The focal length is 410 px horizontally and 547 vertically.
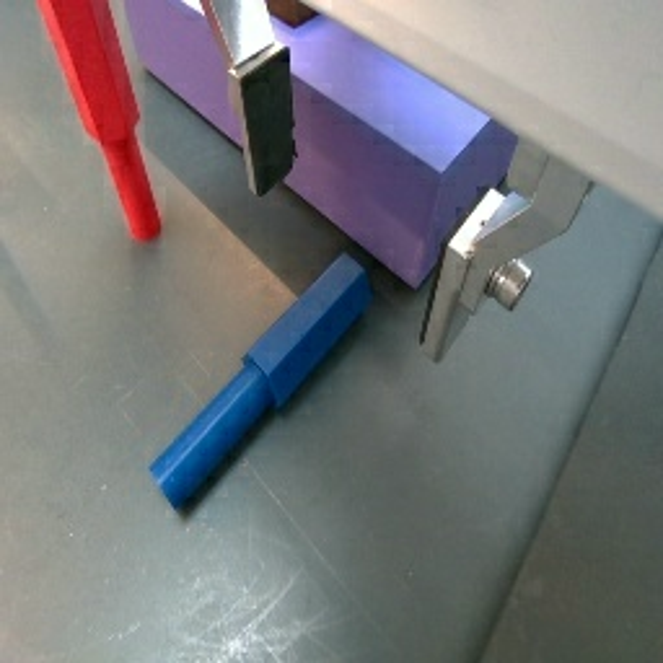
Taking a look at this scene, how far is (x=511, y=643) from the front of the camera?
115 millimetres

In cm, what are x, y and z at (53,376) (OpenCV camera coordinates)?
(-11.3, 1.4, 16.7)

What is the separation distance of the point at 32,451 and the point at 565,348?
222 millimetres

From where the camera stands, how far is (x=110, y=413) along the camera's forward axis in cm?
16.0

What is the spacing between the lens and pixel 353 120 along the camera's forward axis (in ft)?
0.536

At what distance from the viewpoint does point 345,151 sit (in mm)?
175

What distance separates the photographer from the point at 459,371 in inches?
6.78

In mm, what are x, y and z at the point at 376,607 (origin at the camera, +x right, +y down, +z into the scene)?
(17, 68, 131)

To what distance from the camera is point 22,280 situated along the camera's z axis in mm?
190

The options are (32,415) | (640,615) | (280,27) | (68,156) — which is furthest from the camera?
(68,156)

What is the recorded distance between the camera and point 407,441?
15.7cm

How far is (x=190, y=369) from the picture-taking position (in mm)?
170

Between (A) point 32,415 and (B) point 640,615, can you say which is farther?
(A) point 32,415

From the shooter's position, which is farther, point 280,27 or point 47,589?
point 280,27

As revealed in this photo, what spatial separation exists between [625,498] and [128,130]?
207 mm

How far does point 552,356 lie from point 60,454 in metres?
0.204

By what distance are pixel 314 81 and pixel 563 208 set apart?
4.71 inches

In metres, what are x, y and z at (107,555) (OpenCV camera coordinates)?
(-0.074, 0.057, 0.136)

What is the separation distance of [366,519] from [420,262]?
0.274ft

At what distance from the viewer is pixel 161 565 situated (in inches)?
5.31

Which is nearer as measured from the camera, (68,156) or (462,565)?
(462,565)

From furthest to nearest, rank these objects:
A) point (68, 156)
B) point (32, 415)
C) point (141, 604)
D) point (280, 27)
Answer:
point (68, 156) > point (280, 27) > point (32, 415) > point (141, 604)
